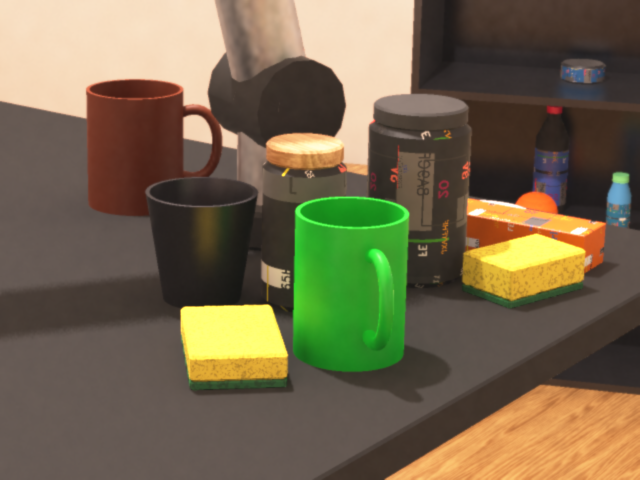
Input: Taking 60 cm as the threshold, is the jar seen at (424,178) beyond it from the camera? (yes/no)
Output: yes
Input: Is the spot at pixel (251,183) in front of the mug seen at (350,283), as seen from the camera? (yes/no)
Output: no
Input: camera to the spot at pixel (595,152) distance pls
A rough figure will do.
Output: About 343 cm from the camera.
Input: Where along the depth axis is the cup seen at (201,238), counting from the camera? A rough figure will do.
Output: I'd say 130 cm.
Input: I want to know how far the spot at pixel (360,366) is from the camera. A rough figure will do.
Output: Close to 121 cm.
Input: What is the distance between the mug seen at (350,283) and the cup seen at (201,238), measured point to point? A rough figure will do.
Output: Straight line: 16 cm.
